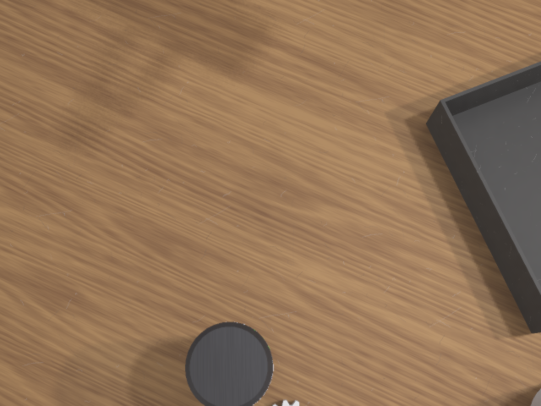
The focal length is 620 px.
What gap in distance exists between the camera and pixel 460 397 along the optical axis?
0.57 metres

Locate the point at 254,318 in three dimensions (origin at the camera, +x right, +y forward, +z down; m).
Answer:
(-0.016, 0.589, 0.110)

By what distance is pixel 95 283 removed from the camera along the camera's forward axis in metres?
0.60

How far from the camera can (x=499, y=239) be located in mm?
574

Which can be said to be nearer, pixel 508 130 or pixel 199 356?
pixel 199 356

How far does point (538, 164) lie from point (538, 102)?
6.8 centimetres

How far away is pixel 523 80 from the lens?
2.034 ft

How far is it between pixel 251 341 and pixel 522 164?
344 mm

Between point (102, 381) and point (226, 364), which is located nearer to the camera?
point (226, 364)

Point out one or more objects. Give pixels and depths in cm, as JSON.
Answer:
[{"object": "can", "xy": [229, 365], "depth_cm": 45.9}]

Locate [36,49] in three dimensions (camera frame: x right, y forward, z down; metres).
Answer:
(-0.251, 0.665, -0.165)

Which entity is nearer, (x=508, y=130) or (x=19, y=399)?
(x=19, y=399)

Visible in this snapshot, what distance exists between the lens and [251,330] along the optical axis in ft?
1.54

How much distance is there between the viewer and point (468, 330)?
1.917ft

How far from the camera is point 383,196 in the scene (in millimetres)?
619

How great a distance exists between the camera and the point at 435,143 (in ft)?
2.08

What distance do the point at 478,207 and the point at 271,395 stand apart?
0.865 ft

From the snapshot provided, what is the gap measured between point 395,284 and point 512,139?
7.65 inches
